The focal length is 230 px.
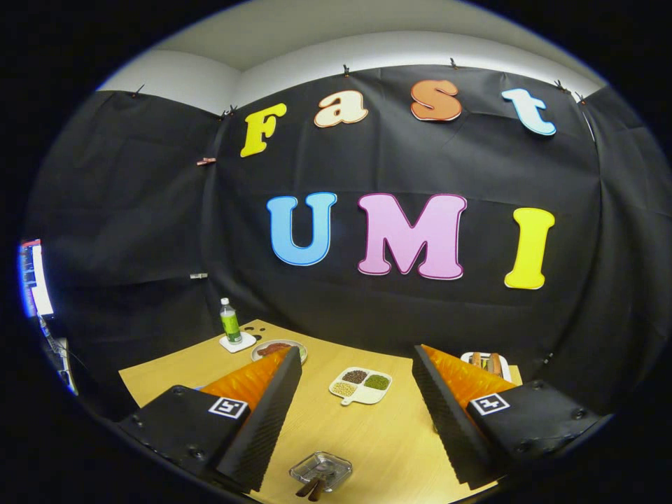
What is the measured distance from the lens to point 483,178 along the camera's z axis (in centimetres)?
58.5

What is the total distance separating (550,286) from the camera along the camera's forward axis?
51.7cm

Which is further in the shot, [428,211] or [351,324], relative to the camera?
[351,324]

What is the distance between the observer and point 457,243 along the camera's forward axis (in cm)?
65.1

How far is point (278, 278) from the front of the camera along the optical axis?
99.1cm

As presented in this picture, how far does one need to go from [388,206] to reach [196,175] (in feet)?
3.66

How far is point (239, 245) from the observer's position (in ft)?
3.56

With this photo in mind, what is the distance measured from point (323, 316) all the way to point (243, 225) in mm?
614

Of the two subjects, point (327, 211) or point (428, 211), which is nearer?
point (428, 211)

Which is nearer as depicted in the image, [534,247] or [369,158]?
[534,247]

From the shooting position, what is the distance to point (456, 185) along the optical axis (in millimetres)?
628

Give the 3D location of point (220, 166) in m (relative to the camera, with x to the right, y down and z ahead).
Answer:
(-0.678, -0.567, 1.120)

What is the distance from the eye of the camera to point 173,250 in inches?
39.32

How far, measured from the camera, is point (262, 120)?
37.40 inches

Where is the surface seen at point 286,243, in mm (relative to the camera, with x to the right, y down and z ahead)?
(-205, -39, 938)

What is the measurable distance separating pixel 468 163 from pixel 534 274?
1.563 feet

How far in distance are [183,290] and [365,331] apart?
0.98 m
